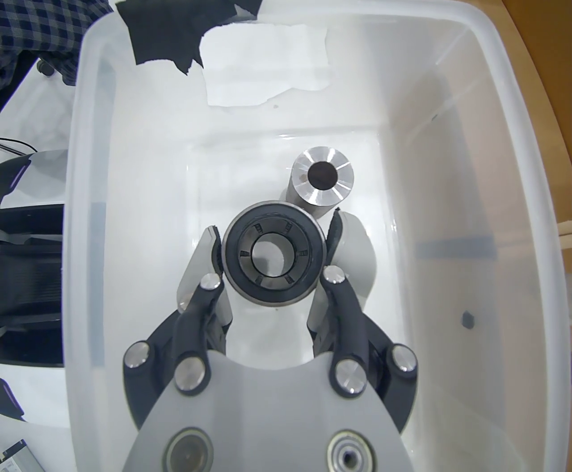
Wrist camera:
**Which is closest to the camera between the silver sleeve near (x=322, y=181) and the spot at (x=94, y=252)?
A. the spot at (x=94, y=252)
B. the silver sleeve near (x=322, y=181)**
A.

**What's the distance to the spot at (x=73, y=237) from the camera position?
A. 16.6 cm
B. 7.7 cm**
B.

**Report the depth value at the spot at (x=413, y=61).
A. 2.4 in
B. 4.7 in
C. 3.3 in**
B.

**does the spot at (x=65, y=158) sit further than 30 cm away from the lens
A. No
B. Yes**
B.

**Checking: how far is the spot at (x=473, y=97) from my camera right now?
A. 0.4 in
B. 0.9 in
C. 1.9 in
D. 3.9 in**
D.

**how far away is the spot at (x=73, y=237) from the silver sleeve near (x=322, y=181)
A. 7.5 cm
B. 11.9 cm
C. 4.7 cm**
B.

